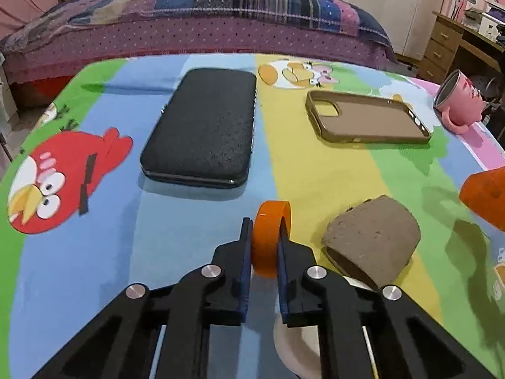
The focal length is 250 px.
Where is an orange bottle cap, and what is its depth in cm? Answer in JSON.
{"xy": [273, 214], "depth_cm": 11.1}
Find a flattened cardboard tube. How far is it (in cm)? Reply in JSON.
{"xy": [374, 238], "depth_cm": 12.1}
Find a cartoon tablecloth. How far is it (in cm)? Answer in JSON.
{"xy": [184, 250], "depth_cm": 13.2}
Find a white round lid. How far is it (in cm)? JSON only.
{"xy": [298, 349], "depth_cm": 8.7}
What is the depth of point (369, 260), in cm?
11.3
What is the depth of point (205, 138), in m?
0.181
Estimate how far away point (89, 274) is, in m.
0.108
